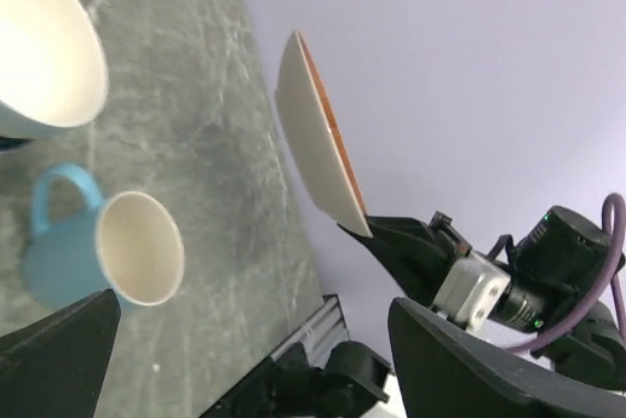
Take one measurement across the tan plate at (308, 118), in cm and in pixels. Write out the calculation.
True span ≈ 15.9 cm
Opposite edges: (284, 52), (344, 227)
Span in pixels = sqrt((344 - 284)^2 + (227 - 52)^2) = 185 px
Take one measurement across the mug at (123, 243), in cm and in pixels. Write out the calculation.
True span ≈ 11.5 cm
Opposite edges: (31, 231), (183, 252)
Span in pixels = sqrt((183 - 31)^2 + (252 - 231)^2) = 153 px
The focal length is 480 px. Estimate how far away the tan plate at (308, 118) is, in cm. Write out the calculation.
Distance = focal length * true span / span in pixels = 480 * 15.9 / 185 = 41.3 cm
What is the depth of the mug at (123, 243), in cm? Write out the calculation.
Distance = focal length * true span / span in pixels = 480 * 11.5 / 153 = 36.1 cm
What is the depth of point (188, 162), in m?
0.572
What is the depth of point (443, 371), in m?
0.100
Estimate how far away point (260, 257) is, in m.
0.679
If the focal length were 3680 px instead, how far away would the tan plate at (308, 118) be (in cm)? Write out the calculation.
Distance = focal length * true span / span in pixels = 3680 * 15.9 / 185 = 316.3 cm
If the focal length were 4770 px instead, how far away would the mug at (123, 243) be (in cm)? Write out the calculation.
Distance = focal length * true span / span in pixels = 4770 * 11.5 / 153 = 358.5 cm
